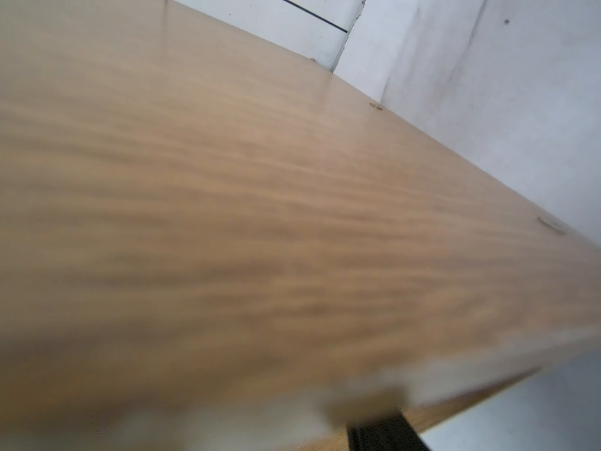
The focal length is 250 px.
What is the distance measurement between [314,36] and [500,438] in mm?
263

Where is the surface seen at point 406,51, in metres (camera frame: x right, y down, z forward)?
(0.061, -0.095, 0.151)

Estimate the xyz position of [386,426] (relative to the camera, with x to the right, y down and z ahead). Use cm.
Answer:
(2.0, 4.5, 6.2)

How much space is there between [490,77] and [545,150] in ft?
0.126

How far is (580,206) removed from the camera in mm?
84

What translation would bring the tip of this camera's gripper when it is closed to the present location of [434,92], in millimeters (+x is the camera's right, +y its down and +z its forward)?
(73, -114, 38)

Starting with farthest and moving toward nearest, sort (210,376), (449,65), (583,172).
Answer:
(449,65)
(583,172)
(210,376)

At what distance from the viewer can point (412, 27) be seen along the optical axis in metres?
0.148

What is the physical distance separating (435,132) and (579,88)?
4.9 centimetres

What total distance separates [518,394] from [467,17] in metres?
0.147

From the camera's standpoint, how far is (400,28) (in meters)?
0.156

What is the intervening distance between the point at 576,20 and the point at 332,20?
0.170 meters

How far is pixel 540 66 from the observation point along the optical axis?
96 millimetres

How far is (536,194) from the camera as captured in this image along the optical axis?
9.4cm

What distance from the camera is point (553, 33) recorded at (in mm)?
94

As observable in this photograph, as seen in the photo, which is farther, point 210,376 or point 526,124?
point 526,124

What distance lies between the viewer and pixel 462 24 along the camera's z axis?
0.123 m

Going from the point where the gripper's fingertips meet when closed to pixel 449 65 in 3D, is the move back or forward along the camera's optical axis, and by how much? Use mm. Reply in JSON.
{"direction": "forward", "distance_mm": 31}

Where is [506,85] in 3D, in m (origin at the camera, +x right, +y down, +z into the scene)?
(0.081, -0.052, 0.105)

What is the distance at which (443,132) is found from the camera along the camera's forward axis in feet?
0.414

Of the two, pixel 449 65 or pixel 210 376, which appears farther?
pixel 449 65

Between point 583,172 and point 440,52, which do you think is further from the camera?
point 440,52

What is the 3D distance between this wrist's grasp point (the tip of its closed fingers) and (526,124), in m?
0.123

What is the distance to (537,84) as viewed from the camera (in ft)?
0.316

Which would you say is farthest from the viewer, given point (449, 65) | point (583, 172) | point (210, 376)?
point (449, 65)

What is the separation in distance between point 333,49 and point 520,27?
15.4 centimetres
